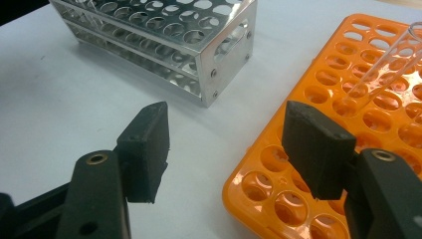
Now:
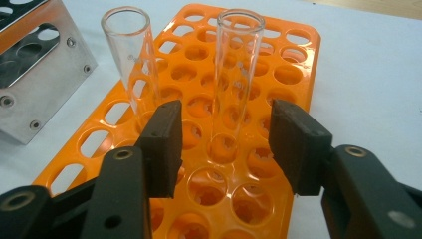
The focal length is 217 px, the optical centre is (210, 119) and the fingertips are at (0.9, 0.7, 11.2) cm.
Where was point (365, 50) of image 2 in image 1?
out of view
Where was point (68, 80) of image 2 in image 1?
[237, 64]
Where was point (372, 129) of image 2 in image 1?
out of view
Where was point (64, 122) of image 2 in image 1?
[232, 96]
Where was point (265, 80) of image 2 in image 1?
out of view
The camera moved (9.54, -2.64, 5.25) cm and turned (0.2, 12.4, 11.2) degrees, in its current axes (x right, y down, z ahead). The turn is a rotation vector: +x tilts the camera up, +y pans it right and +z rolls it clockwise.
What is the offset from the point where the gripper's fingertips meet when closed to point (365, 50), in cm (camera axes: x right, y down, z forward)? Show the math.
Match in image 1: out of view, so can't triangulate
Estimated depth ≈ 23.4 cm
Right of the camera ≈ 16.9 cm
Down from the camera ≈ -7.5 cm
Offset = (right, down, depth) − fingertips = (16.9, -7.5, 23.4) − (0.9, 0.7, 11.2) = (16.0, -8.2, 12.2) cm
Between the fingers? no
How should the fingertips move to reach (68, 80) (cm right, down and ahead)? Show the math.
Match in image 1: (237, 64)
Lens distortion: small
With the camera's turn undone = (237, 64) rotated by (-0.2, -12.4, -11.2) degrees = (179, 65)
Parallax in x = 179 − 68 = 111 px
Pixels from centre = 179 − 210 = -31 px
Depth = (focal length × move right − pixels from centre × move ahead) ÷ parallax = (217 × 9.54 − (-31) × 5.25) ÷ 111 = (2070.18 − (-162.75)) ÷ 111 = 2232.93 ÷ 111 = 20.1 cm
Right of the camera ≈ -13.3 cm
Down from the camera ≈ -3.7 cm
Offset = (right, down, depth) − fingertips = (-13.3, -3.7, 20.1) − (0.9, 0.7, 11.2) = (-14.2, -4.4, 8.9) cm
Between the fingers? no
